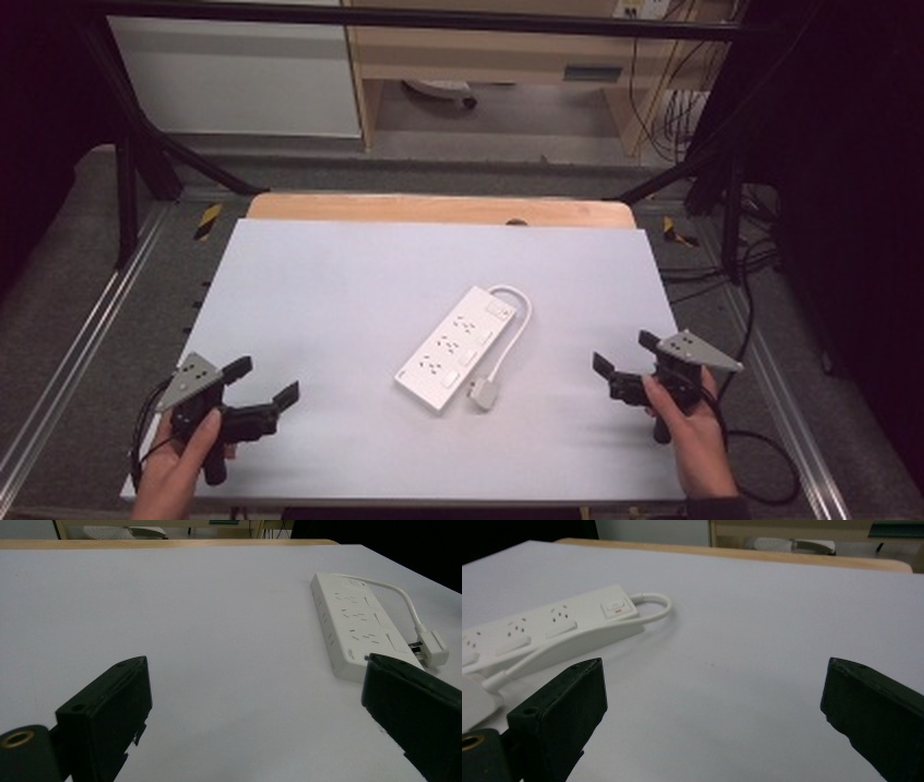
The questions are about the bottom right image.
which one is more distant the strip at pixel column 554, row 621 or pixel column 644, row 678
The strip at pixel column 554, row 621 is further.
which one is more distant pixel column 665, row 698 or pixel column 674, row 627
Pixel column 674, row 627 is further.
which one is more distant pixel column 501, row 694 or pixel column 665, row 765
Pixel column 501, row 694 is further.
